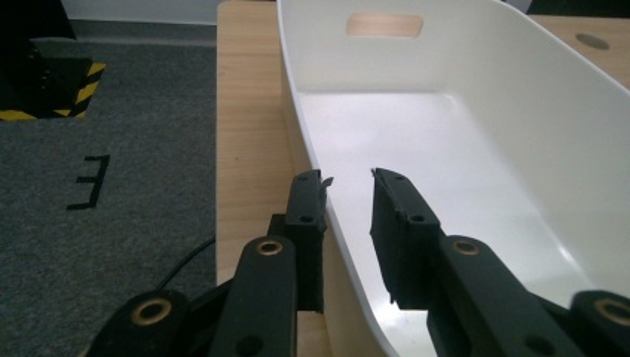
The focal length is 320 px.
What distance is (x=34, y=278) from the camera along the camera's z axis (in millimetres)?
746

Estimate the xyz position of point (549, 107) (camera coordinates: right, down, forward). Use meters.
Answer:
(0.170, -0.051, 0.233)

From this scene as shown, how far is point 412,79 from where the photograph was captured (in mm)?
323

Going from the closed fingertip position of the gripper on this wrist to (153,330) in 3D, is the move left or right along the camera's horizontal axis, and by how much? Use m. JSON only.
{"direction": "left", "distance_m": 0.037}

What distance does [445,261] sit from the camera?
0.07 meters

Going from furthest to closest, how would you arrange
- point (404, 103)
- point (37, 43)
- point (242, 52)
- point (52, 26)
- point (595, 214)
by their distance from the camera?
point (37, 43), point (52, 26), point (242, 52), point (404, 103), point (595, 214)

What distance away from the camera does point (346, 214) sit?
0.751 feet

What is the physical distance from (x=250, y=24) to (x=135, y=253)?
2.238 feet

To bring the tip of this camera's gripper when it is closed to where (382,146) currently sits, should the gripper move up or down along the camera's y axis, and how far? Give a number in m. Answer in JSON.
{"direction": "up", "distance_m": 0.035}

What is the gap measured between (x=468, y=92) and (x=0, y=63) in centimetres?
138.9

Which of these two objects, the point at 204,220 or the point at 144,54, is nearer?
the point at 204,220

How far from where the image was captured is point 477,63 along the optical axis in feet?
0.96

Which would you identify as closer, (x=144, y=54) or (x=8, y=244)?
(x=8, y=244)

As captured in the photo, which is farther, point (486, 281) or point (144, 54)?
point (144, 54)

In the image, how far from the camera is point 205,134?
109.9 cm

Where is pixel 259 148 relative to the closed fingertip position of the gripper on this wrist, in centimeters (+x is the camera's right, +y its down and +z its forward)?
(-5.5, -3.2, 14.6)

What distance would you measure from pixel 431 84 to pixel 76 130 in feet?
3.78

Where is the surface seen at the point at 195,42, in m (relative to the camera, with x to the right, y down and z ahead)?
(-0.544, -0.614, 1.448)

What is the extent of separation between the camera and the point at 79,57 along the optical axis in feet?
4.22

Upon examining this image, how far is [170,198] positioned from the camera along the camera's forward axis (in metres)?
0.93

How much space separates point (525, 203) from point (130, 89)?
132.6cm

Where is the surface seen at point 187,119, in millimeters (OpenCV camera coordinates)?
(-452, -207, 1137)

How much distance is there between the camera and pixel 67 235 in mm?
819

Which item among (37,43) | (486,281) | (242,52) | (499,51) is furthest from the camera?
(37,43)

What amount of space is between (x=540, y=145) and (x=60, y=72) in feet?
5.00

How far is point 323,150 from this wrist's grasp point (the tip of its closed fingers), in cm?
15.8

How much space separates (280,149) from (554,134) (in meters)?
0.20
